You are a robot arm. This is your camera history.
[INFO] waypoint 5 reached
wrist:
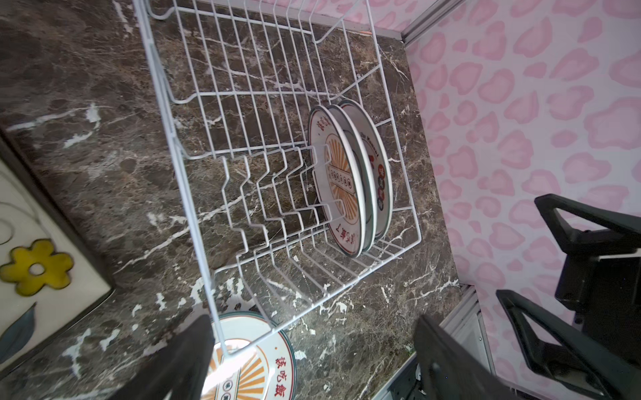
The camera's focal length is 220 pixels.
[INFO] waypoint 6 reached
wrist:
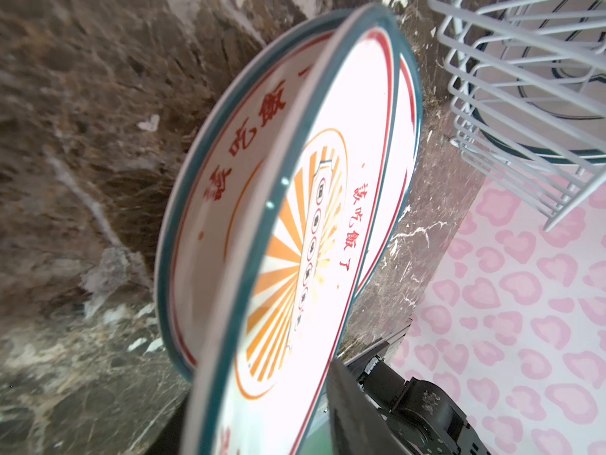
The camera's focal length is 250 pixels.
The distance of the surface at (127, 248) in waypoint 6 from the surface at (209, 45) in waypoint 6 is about 7.6 centimeters.
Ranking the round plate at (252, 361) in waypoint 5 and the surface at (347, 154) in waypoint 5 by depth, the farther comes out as the round plate at (252, 361) in waypoint 5.
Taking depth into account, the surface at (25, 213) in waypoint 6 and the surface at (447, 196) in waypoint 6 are 49.0 centimeters apart.
